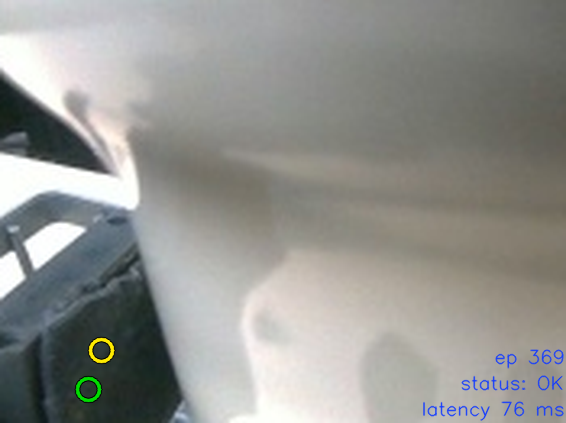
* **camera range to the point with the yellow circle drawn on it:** 8 centimetres.
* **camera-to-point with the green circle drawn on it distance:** 8 centimetres.
